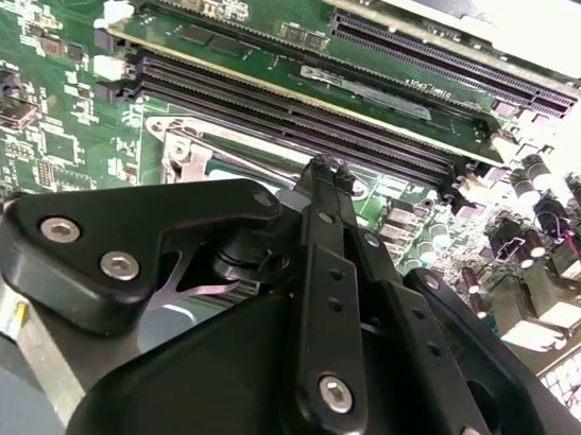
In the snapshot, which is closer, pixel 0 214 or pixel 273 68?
pixel 273 68

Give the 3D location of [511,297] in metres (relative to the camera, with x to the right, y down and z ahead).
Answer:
(0.108, 0.039, 0.206)

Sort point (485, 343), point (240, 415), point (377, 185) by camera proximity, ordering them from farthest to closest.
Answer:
point (377, 185)
point (485, 343)
point (240, 415)

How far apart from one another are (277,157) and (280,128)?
0.016 metres

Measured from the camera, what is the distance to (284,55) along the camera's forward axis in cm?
14.9

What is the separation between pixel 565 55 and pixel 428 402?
6.9 cm

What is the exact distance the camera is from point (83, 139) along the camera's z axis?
0.638 ft

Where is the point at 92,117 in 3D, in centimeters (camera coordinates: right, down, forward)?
(-8.7, -4.5, 18.5)

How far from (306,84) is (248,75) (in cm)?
2.0

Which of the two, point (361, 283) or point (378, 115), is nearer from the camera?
point (361, 283)

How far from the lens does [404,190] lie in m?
0.190

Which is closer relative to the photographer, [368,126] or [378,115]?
[378,115]

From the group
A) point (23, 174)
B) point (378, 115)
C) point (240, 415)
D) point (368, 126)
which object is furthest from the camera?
point (23, 174)

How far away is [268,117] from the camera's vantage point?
173 mm

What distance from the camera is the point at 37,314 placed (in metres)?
0.069

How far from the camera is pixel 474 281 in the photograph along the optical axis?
0.208 metres

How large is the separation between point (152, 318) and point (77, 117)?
0.405ft

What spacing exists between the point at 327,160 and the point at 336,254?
2.69 inches

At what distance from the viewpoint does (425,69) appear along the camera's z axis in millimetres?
154

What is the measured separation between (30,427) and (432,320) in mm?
199

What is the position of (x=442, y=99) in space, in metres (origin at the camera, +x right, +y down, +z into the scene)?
(0.058, -0.045, 0.159)

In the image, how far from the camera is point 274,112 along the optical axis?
16.8 centimetres

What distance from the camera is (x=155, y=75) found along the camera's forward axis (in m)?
0.168
